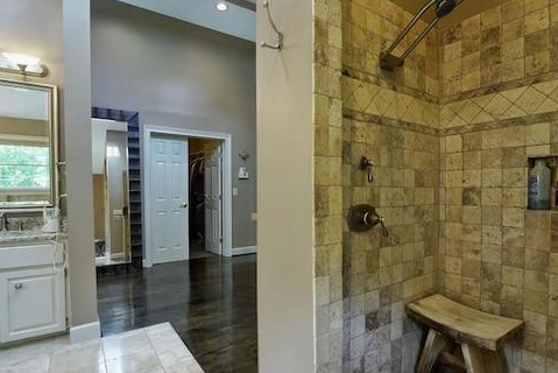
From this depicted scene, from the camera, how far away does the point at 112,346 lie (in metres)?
2.18

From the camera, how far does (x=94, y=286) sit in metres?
2.32

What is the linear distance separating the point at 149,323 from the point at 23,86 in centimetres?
221

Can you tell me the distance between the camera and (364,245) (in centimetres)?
139

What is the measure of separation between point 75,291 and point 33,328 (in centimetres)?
41

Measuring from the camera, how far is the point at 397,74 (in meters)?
1.54

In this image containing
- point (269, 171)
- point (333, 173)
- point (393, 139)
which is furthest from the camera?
point (393, 139)

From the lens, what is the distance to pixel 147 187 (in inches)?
172

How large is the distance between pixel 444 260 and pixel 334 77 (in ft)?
4.44

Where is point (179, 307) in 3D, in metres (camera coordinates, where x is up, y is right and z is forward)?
(-1.18, -0.95, 2.89)

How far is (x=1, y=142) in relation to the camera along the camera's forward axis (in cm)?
254

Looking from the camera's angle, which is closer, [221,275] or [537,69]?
[537,69]

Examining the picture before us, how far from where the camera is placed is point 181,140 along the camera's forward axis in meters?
4.74

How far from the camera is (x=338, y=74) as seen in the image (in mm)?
1100

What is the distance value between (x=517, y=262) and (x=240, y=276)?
121 inches

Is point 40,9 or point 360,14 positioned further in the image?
point 40,9

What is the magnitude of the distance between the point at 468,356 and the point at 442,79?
60.0 inches

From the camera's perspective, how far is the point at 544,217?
136cm

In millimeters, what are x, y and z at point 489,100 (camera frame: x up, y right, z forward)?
(464, 1155, 1563)

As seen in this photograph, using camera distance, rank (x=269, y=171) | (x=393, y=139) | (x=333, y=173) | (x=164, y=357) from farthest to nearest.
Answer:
(x=164, y=357), (x=393, y=139), (x=269, y=171), (x=333, y=173)

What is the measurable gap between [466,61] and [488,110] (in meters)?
0.33

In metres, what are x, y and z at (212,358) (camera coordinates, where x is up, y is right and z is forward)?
(-1.19, -0.45, 2.02)

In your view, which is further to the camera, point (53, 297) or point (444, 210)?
point (53, 297)
